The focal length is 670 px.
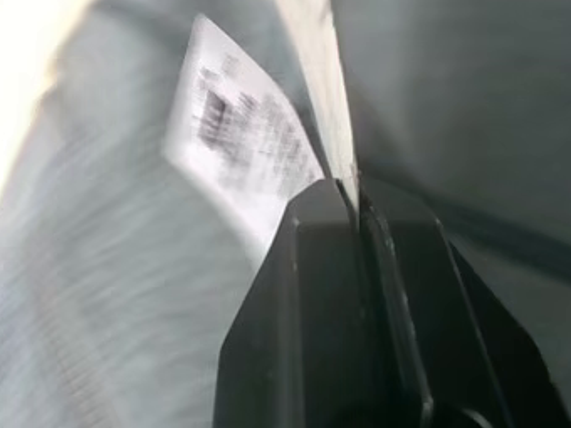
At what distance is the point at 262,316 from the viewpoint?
68 mm

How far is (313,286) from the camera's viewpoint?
6.9 cm

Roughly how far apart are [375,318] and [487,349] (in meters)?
0.012

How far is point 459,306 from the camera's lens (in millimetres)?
68

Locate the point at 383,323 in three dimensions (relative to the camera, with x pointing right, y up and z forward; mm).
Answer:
(10, -11, 69)

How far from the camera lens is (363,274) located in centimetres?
7.4

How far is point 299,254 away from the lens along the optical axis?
0.239ft

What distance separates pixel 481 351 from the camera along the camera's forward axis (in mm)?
65

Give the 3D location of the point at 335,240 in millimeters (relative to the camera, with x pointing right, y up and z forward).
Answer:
(6, -3, 75)

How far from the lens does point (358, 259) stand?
0.075 metres

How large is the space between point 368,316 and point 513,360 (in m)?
0.014

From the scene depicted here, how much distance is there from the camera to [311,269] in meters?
0.071

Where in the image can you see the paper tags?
(237, 113)
